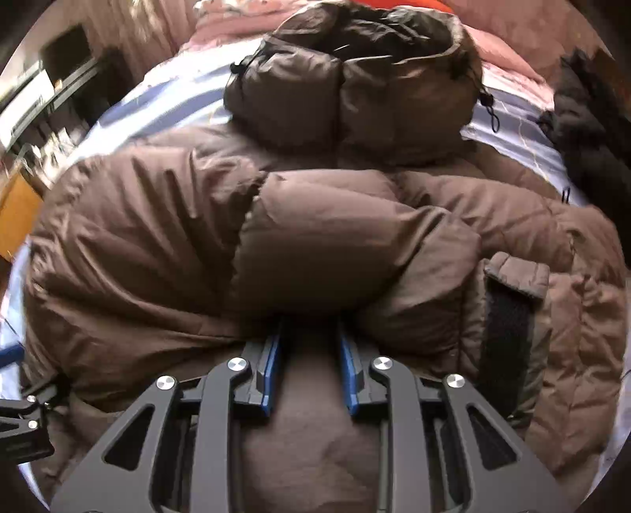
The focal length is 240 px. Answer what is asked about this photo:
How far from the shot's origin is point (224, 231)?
93 millimetres

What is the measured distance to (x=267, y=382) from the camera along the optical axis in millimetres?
75

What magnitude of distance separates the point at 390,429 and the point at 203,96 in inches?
14.38

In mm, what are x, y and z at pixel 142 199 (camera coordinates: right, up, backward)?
(-75, 26, -86)

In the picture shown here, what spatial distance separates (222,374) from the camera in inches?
2.75

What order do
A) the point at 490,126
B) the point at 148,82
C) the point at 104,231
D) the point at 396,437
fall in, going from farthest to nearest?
the point at 148,82
the point at 490,126
the point at 104,231
the point at 396,437

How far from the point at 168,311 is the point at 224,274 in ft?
0.105

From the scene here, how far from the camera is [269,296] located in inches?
3.85

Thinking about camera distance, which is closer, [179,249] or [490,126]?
[179,249]

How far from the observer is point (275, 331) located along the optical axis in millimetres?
99

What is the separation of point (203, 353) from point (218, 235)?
5.3cm

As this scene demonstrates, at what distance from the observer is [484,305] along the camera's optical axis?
0.082 metres

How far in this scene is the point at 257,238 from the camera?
0.287 feet

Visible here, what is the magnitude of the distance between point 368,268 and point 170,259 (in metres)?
0.080

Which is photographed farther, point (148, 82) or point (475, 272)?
point (148, 82)

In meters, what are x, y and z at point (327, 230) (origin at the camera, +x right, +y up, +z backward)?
(0.005, 0.010, -0.086)

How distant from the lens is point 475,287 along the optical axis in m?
0.086
